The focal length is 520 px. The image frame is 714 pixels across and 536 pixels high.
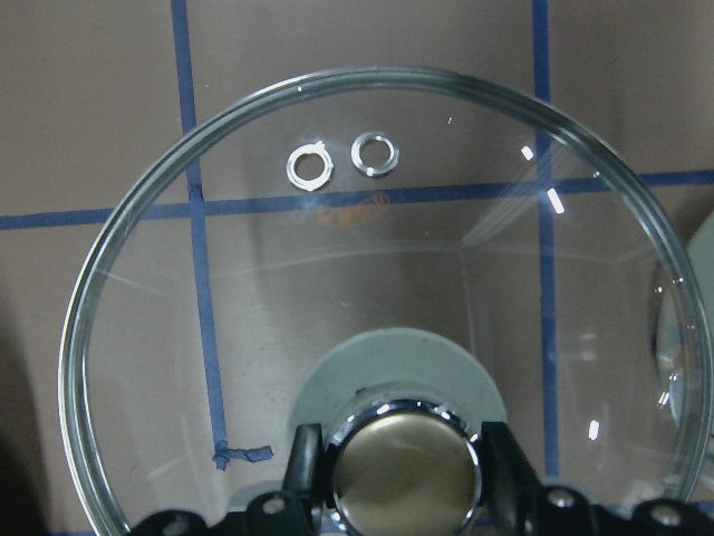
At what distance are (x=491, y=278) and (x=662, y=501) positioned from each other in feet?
0.840

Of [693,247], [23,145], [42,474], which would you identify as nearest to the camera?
[693,247]

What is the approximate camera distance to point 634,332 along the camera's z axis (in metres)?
0.362

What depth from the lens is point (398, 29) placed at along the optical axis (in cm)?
34.1

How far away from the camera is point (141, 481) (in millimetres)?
381

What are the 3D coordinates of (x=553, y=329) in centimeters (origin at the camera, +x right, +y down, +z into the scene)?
(13.5, 4.4, 36.3)

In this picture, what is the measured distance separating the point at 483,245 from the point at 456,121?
0.282ft

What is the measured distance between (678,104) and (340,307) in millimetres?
265

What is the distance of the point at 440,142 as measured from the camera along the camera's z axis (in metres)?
0.350

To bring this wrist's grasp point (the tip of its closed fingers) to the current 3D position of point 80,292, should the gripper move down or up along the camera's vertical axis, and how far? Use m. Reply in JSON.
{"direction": "up", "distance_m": 0.049}

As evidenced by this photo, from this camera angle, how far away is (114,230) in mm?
193

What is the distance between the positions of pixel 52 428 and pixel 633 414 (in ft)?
1.381

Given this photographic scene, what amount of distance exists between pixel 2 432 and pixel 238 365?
183 mm

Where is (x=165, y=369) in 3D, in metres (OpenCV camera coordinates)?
(-0.141, 0.073, 0.371)

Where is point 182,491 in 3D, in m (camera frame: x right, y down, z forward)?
(-0.133, 0.167, 0.382)

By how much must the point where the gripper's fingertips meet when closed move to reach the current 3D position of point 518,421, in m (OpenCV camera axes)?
(0.101, 0.053, 0.211)

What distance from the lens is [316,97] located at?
197mm

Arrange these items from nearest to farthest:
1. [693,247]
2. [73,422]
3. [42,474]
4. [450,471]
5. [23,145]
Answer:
[450,471] < [73,422] < [693,247] < [23,145] < [42,474]

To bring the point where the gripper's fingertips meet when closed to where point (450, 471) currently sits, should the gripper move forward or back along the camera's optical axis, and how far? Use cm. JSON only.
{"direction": "back", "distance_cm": 2.1}

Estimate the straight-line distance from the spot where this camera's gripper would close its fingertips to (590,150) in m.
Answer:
0.133

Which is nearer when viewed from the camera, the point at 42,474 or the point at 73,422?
the point at 73,422

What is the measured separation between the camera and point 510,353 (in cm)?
36.5

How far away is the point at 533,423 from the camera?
371mm

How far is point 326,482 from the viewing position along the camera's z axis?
0.460 feet

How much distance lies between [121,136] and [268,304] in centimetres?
15.2

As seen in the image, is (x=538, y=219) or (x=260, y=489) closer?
(x=538, y=219)

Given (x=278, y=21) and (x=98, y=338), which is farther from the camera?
(x=98, y=338)
